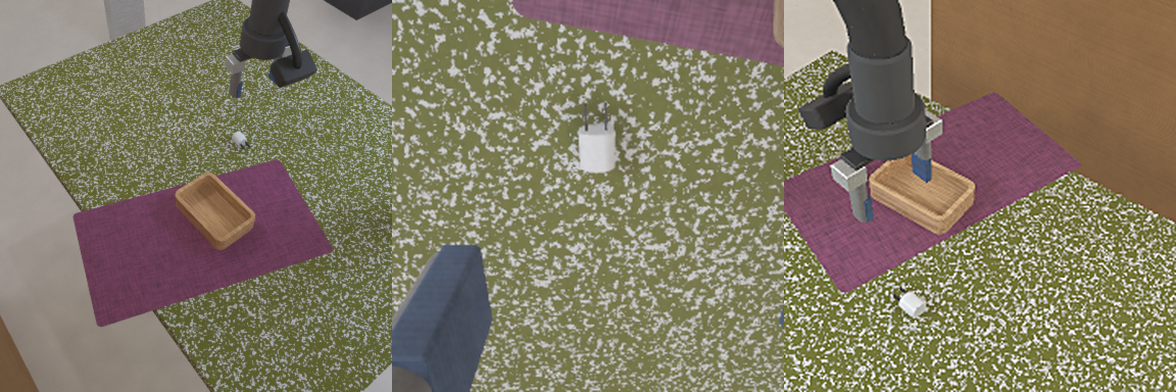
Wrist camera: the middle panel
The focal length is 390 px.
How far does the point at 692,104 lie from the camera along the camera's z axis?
0.840 ft

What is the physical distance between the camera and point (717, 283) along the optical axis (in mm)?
330

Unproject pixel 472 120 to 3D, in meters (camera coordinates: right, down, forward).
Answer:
(-0.076, -0.050, 0.265)

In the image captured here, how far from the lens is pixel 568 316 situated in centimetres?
35.1

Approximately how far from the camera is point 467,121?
0.265 meters

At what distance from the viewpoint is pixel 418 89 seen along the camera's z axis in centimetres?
25.6

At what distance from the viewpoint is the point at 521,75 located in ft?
0.820

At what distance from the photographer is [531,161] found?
27.8 centimetres

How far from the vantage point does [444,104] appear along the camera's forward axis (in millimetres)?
260

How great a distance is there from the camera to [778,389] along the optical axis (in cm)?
39.9
